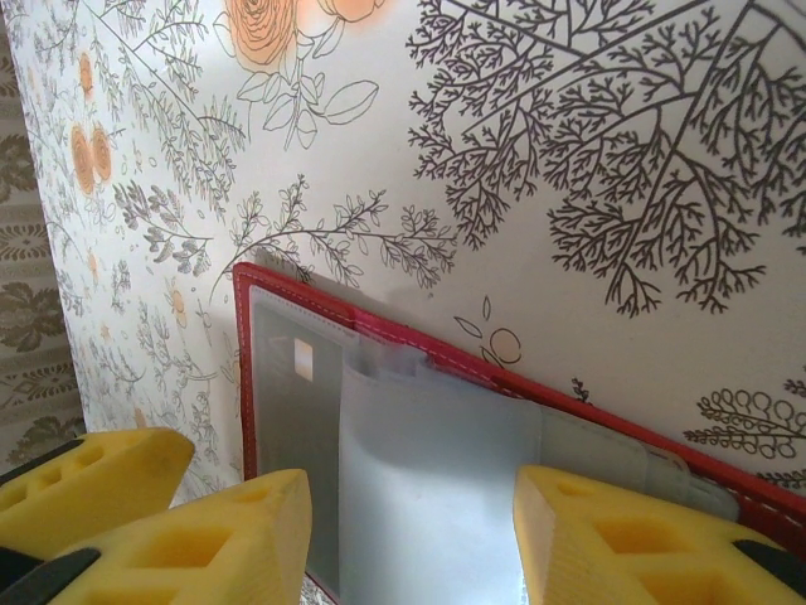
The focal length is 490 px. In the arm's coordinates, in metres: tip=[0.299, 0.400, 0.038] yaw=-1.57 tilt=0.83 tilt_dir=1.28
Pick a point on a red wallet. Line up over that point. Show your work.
Red wallet: pixel (773, 511)
Spot straight below the gripper: (456, 464)
Gap right in the picture: about 0.051 m
Gap up in the picture: about 0.009 m (measured in the arm's xy plane; from this camera angle, the point appears below the landing spot)
Picture right, in the arm's axes = (cos(yaw), sin(yaw)) = (cos(-1.57), sin(-1.57)) = (0.001, -1.000)
Picture up, in the arm's axes = (-sin(yaw), cos(yaw)) = (1.000, 0.001)
Move = gap right * picture right + gap up * picture up = 0.051 * (0.001, -1.000) + 0.009 * (1.000, 0.001) = (0.009, -0.051) m
Goal = tip + move = (0.299, 0.400) + (0.009, -0.051) = (0.308, 0.349) m
Length of the move = sqrt(0.009^2 + (-0.051)^2) = 0.052 m
Already lined up (within 0.02 m)? 0.052 >= 0.02, so no
